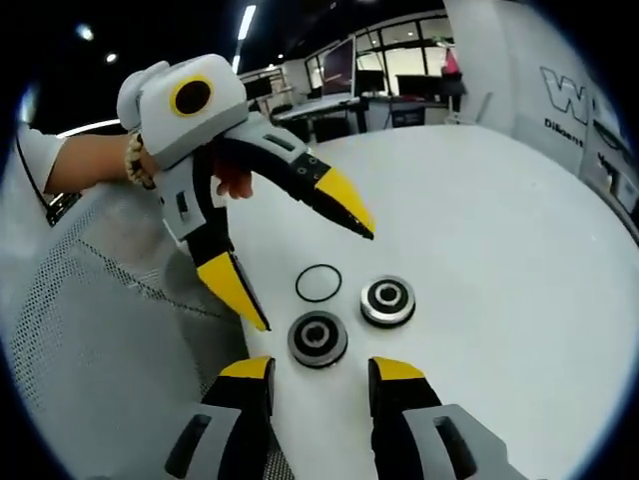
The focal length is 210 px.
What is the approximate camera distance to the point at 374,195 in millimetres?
293

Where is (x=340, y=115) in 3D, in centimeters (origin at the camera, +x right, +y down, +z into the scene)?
(22.1, -162.3, 211.2)

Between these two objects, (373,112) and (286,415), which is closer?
(286,415)

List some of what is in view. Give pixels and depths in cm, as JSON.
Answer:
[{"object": "wheels", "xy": [317, 340], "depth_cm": 13.5}]

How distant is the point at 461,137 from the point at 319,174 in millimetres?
703

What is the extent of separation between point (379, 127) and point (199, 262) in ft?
6.994

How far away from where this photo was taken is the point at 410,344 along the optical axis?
13.9 centimetres

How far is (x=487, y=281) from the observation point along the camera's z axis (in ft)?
0.520

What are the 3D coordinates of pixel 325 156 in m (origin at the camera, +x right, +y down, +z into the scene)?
(0.009, -0.223, 0.454)

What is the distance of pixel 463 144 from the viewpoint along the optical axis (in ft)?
1.501

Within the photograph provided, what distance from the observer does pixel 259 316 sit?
0.101 meters

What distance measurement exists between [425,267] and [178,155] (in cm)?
22.4

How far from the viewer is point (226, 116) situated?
10.5 centimetres

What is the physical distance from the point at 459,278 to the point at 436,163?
0.299m

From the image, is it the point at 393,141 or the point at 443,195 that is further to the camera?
the point at 393,141

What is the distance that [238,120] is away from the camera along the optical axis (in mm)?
116

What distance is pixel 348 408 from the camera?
0.372 feet

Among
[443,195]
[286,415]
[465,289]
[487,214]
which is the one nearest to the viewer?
[286,415]
